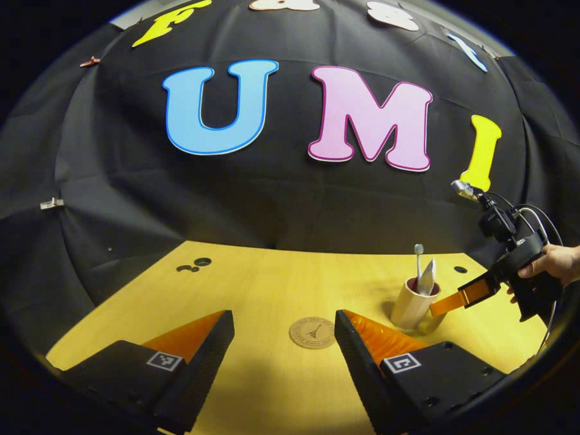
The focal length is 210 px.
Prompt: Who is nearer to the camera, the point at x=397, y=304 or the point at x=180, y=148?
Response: point at x=397, y=304

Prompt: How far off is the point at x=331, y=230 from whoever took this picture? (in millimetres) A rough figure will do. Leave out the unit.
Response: 602

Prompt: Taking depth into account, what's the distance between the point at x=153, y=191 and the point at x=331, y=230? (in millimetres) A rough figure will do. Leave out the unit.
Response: 575

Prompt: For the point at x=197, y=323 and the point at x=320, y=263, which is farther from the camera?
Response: point at x=320, y=263

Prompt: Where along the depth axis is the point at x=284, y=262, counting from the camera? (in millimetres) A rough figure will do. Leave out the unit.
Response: 570

